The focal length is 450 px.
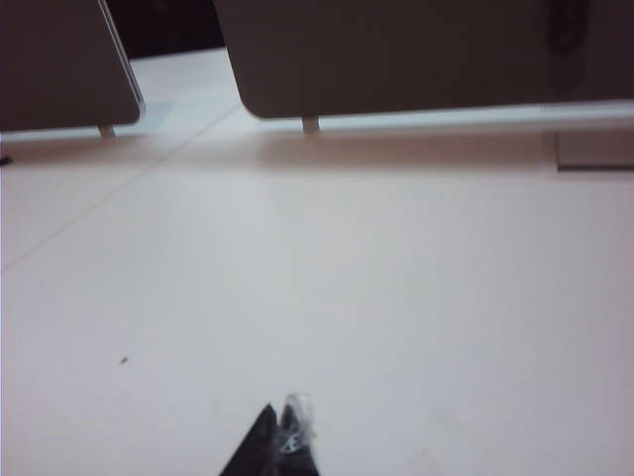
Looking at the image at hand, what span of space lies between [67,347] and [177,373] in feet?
0.35

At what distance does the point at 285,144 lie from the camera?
0.64 meters

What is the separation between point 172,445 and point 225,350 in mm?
71

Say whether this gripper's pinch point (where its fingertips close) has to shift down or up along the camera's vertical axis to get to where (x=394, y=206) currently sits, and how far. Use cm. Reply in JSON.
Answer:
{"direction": "up", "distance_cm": 6.6}

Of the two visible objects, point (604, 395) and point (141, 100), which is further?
point (141, 100)

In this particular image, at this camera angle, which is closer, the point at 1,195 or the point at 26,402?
the point at 26,402

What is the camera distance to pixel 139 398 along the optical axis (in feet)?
0.96

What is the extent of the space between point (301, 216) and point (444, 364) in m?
0.23

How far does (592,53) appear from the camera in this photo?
483mm

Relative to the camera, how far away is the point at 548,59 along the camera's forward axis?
1.644 ft

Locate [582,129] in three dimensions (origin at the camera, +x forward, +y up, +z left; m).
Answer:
(0.507, 0.120, -0.291)

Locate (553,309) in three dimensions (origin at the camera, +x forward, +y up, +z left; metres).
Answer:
(0.295, -0.048, -0.150)

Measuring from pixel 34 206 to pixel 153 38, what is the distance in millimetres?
1265

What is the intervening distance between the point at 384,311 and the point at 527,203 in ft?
0.60

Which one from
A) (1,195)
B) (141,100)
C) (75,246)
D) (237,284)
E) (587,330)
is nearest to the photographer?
(587,330)

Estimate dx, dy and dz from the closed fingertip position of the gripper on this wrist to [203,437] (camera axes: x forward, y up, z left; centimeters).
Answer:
(16.2, -7.7, 5.9)

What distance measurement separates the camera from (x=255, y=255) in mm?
409

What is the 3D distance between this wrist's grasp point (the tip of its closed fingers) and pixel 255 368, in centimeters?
20.9

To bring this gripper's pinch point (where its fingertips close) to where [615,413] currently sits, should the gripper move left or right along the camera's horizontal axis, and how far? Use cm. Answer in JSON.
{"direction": "right", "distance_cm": 15.8}

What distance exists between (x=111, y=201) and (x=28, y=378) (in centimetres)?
29.1

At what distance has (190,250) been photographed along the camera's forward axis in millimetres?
435

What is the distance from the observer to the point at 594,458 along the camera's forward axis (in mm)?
212

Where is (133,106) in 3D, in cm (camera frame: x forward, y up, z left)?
(74.1, 21.3, 31.0)

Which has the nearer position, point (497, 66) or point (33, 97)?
point (497, 66)

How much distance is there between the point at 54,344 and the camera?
1.152 feet

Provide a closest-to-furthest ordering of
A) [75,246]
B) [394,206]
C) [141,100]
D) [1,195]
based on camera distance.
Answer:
1. [394,206]
2. [75,246]
3. [1,195]
4. [141,100]

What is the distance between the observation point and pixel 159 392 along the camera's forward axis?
0.29 metres
